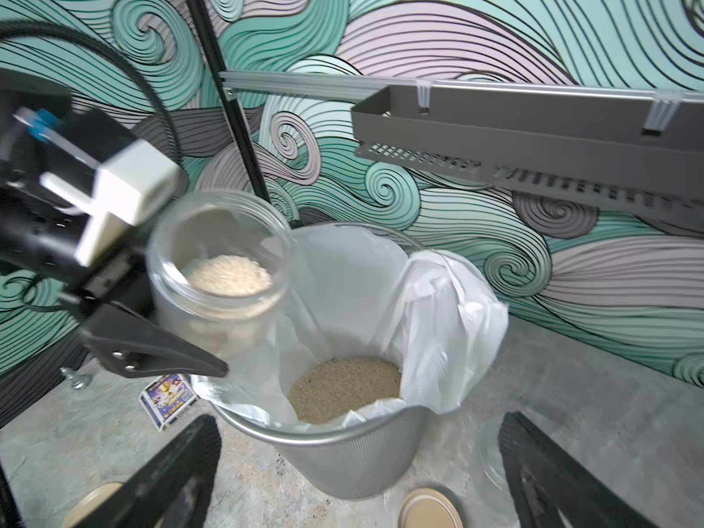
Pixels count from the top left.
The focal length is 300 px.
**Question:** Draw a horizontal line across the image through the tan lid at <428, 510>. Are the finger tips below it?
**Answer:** No.

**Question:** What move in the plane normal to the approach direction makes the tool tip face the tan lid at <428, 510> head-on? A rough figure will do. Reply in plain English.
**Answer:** 96 millimetres to the right and 373 millimetres down, roughly.

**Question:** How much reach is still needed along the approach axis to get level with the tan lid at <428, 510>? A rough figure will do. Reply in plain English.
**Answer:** Close to 157 millimetres.

